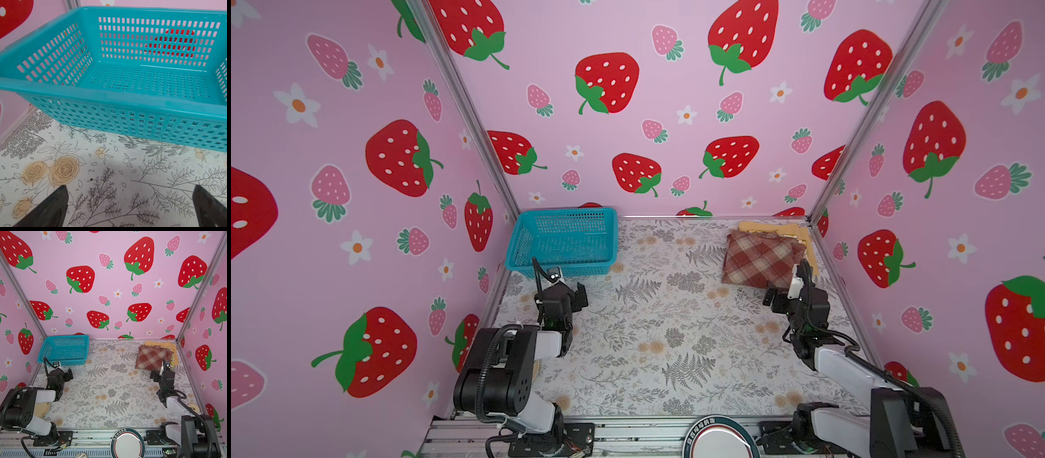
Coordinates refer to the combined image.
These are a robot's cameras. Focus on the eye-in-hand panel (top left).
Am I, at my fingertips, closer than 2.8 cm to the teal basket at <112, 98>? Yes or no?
no
